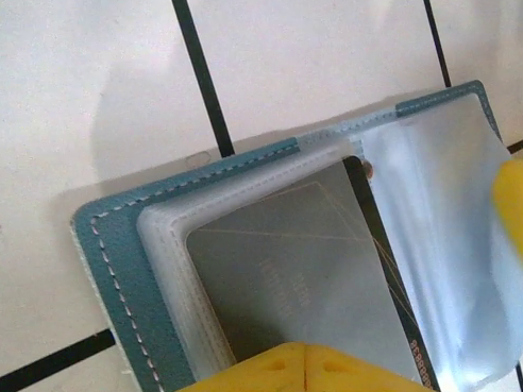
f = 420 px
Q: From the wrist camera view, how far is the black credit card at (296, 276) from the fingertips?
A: About 20mm
